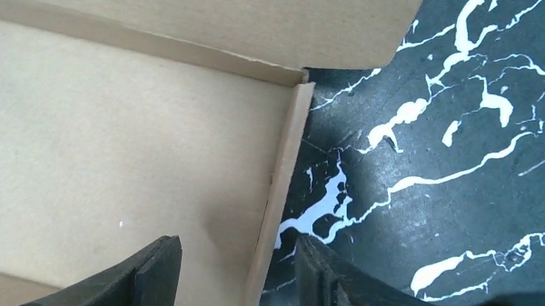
(1) Should the TCP slide left or right to align with the box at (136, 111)?
Solution: Left
(2) what's the forward distance to the box from the fingertips along the gripper's axis
I need it in cm.
Solution: 6.2 centimeters
